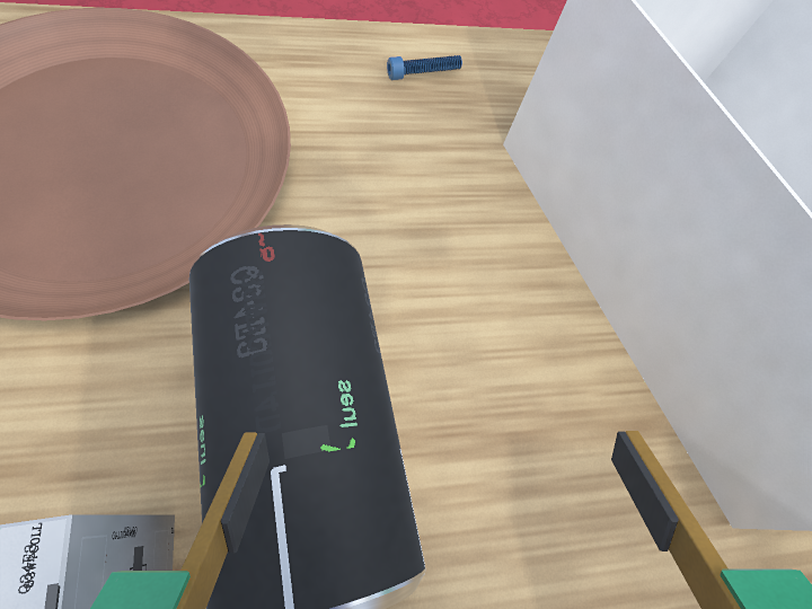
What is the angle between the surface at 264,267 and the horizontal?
~4 degrees
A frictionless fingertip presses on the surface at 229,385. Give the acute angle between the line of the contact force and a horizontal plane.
~59 degrees
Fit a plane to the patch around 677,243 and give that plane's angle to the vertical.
~0 degrees
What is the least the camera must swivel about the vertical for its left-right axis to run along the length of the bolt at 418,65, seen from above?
~16 degrees
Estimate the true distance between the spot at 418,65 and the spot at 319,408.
~23 cm
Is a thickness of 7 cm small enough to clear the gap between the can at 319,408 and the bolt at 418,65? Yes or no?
yes
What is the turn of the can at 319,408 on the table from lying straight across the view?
~77 degrees
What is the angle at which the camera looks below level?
~65 degrees
